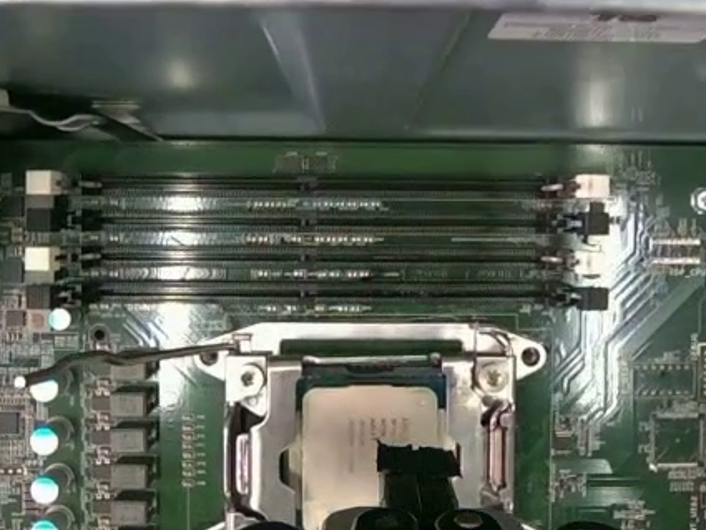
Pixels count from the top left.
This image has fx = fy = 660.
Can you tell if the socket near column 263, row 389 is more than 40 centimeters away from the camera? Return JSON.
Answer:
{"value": false}
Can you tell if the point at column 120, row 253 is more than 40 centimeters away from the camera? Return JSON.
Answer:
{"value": false}
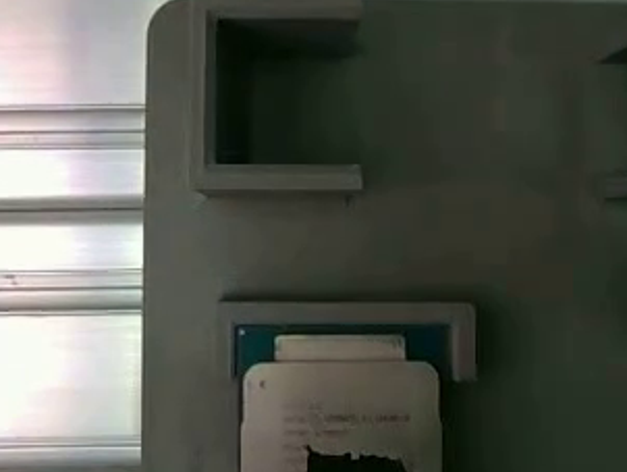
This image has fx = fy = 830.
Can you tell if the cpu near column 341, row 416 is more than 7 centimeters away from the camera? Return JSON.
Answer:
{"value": true}
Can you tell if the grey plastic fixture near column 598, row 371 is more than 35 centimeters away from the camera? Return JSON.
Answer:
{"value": false}
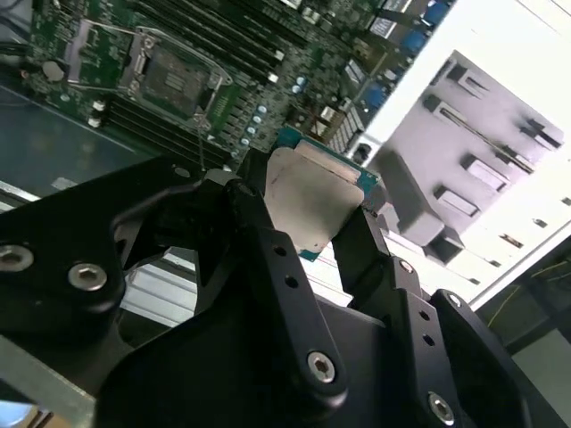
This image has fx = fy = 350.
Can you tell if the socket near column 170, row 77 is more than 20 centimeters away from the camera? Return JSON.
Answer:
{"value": true}
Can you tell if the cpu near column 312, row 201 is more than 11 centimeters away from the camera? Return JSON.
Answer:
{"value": true}
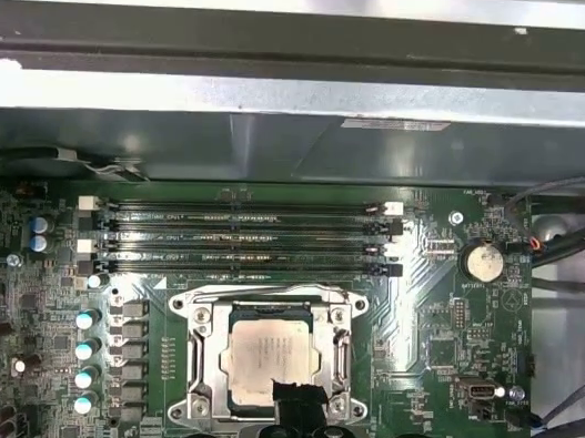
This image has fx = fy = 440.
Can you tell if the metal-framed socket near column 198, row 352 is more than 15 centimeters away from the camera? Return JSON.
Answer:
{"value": true}
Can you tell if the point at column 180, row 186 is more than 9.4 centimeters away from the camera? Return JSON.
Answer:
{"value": true}
